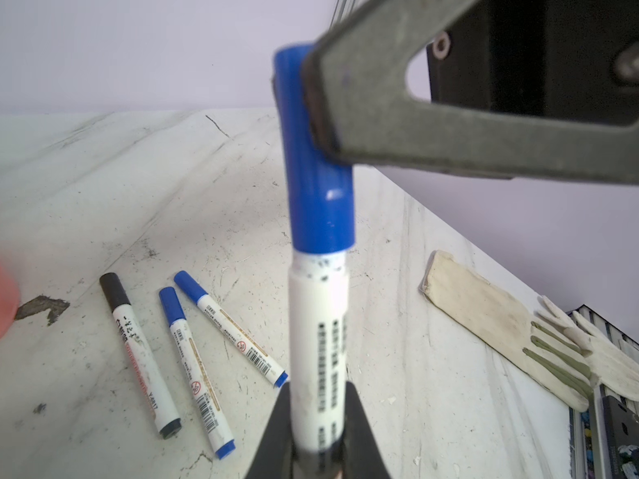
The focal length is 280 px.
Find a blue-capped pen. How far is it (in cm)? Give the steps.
Pixel: (195, 370)
Opposite edges: (164, 287), (227, 455)
Size in the image = sqrt((227 - 164)**2 + (455 - 287)**2) = 179 px
True size ~ 13.8 cm
Distance from the camera = focal length * true size / size in the image = 280 * 13.8 / 179 = 21.6 cm
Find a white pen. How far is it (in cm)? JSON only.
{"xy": [319, 332], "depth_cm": 5.9}
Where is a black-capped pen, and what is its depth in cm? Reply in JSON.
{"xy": [137, 353], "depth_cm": 20.7}
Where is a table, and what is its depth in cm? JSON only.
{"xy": [103, 170], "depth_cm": 33.0}
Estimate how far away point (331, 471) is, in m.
0.060
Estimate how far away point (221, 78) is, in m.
0.510
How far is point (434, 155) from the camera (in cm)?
4.9
